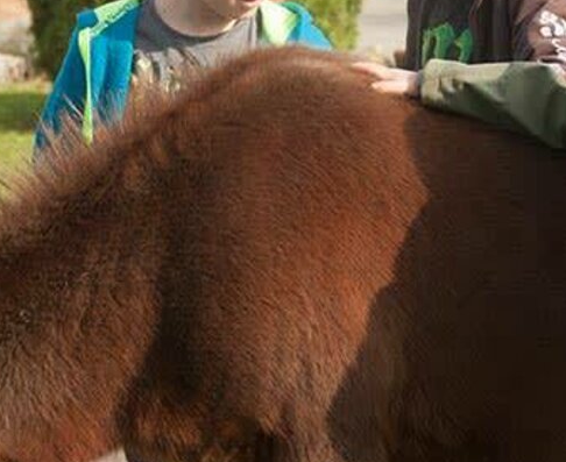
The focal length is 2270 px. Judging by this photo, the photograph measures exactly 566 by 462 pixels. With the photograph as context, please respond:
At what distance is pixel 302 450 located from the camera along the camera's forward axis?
175 inches

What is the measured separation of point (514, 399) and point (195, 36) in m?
1.25

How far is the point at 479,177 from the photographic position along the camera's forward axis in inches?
182

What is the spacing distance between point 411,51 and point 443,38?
0.57 feet

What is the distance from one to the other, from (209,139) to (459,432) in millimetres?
784

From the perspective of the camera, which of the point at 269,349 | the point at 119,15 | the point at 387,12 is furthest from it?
the point at 387,12

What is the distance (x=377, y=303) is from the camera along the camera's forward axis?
4501mm

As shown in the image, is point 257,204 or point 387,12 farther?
point 387,12

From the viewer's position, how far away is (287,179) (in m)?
4.50

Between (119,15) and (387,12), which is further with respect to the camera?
(387,12)

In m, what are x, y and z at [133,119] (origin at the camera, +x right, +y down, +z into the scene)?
(-0.31, -0.23, 4.67)

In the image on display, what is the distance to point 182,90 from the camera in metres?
4.66

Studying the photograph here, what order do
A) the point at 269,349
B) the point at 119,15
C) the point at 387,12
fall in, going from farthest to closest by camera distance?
1. the point at 387,12
2. the point at 119,15
3. the point at 269,349

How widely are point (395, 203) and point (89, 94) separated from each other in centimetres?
106

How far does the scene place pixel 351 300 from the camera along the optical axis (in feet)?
14.7

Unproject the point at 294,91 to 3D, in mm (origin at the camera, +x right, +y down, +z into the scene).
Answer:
(22, -283, 4621)

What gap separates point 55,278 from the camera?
4.52 m

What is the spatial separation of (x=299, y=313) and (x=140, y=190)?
1.37 feet

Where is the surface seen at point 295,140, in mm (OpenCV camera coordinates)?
(24, -181, 4542)

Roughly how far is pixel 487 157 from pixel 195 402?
78cm

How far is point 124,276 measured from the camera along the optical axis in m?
4.49

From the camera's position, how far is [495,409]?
4631 millimetres
